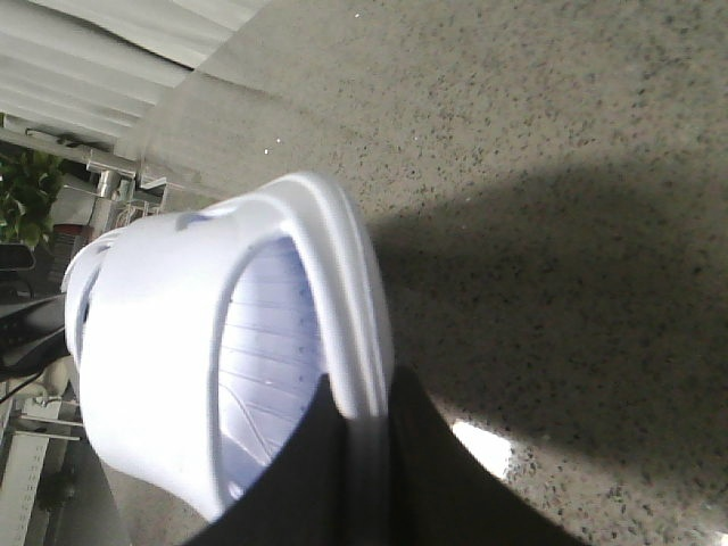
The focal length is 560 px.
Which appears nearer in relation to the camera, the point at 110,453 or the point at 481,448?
the point at 110,453

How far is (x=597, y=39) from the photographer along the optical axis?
23.5 cm

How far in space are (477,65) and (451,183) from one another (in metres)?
0.065

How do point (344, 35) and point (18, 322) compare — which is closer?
point (18, 322)

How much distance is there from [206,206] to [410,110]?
402 mm

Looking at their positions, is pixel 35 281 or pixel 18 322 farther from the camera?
pixel 35 281

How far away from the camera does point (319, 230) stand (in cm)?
11.5

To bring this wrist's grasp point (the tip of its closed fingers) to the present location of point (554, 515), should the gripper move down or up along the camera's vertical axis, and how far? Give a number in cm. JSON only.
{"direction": "down", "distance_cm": 6.0}

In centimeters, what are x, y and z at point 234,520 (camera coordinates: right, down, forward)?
(-1.6, 3.1, 6.6)

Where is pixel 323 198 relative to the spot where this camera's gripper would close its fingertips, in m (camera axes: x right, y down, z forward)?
(-0.010, -0.045, 0.003)

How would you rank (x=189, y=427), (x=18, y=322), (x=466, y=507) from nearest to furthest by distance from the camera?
1. (x=466, y=507)
2. (x=189, y=427)
3. (x=18, y=322)

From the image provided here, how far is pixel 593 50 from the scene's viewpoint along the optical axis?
235 mm

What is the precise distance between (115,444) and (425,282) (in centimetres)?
17.1

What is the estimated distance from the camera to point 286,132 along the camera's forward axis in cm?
50.9

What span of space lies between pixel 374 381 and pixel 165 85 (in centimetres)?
105.9

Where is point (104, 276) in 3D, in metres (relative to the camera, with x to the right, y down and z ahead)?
(-0.081, 0.005, 0.172)

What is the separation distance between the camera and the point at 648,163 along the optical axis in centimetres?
20.2

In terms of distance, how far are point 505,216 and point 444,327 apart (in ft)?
0.200

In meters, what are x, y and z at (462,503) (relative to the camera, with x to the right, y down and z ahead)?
(0.011, 0.030, 0.068)

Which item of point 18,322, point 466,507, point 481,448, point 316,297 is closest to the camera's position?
point 466,507

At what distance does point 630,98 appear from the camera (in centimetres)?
21.5

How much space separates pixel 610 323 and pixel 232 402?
0.134 m

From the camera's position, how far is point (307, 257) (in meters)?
0.112

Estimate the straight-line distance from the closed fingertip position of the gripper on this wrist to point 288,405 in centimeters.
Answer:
6.3

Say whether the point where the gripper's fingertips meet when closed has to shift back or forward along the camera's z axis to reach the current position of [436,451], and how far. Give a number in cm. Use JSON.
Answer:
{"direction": "back", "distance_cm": 3.6}

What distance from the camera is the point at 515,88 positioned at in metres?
0.269

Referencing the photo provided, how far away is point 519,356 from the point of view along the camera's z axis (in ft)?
0.757
